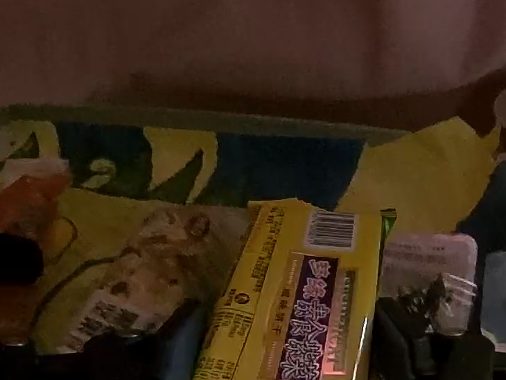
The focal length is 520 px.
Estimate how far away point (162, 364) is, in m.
0.097
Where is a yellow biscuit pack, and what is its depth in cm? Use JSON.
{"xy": [281, 373], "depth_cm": 11.5}
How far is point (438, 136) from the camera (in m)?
0.311
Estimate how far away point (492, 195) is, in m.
0.268
